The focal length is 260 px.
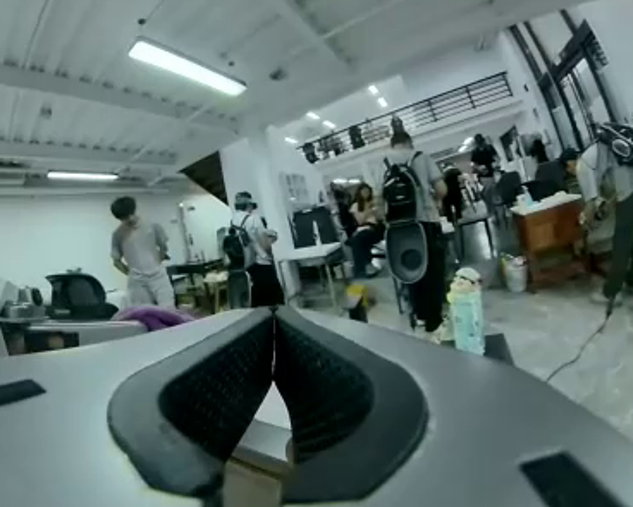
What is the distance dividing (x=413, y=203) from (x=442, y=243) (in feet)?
1.469

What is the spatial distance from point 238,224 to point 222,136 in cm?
211.3

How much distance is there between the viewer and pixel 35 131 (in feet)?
6.000

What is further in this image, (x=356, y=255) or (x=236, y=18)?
(x=356, y=255)

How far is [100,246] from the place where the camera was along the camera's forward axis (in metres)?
3.792

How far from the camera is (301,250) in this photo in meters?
3.210

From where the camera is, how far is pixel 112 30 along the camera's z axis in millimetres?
1074

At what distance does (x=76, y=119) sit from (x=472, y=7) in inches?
184.28

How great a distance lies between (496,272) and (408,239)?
1.337m

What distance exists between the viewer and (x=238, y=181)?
379.6 centimetres

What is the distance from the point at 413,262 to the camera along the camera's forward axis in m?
2.016

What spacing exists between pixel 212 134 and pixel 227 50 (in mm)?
1967

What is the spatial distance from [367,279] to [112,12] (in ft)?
11.713

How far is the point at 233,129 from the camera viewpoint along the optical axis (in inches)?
130.91

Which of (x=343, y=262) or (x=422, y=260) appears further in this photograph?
(x=343, y=262)

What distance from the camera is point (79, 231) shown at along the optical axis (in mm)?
3455

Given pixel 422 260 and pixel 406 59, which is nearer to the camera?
pixel 422 260

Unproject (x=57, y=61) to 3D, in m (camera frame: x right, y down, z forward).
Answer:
(-2.098, -1.435, 1.087)

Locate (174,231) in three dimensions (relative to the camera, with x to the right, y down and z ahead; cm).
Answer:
(-256.9, -31.5, 433.6)

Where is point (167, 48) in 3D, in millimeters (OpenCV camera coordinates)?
(-1024, -1388, 1249)

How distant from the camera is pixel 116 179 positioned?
12.122 feet
